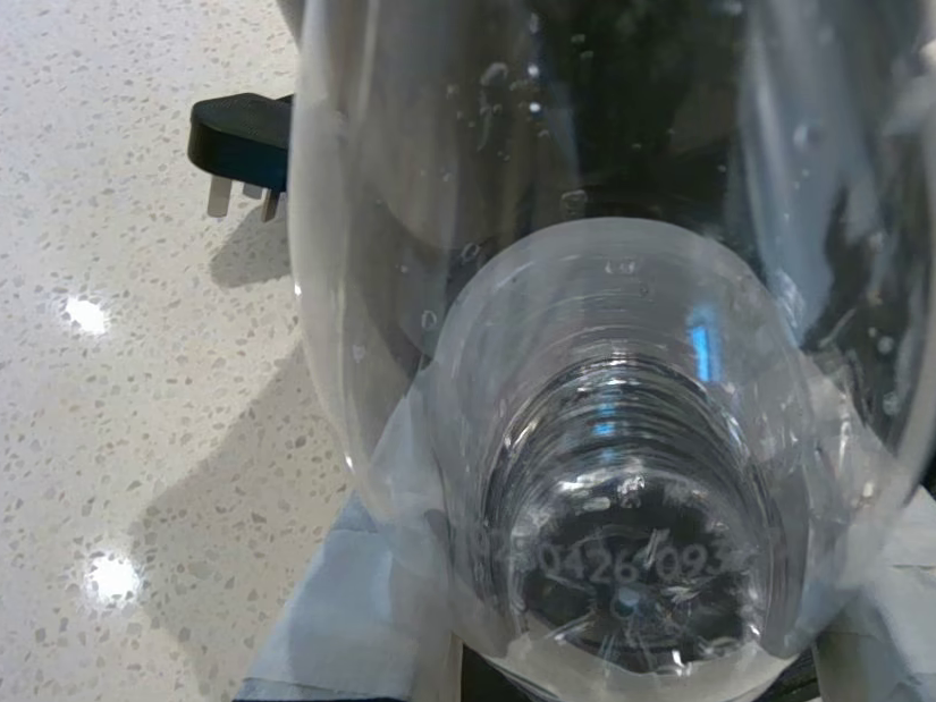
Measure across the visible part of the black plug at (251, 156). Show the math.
True size ≈ 3.0 cm
Opposite edges: (188, 153), (287, 159)
Size in pixels = sqrt((287 - 188)^2 + (159 - 153)^2) = 99 px
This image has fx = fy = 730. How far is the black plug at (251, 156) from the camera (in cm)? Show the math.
Distance from the camera = focal length * true size / size in pixels = 730 * 3.0 / 99 = 22.1 cm
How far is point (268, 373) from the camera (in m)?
0.25
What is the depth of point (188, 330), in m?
0.26
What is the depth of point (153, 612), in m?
0.22
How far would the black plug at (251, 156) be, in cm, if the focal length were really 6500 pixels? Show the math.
Distance from the camera = focal length * true size / size in pixels = 6500 * 3.0 / 99 = 197.0 cm
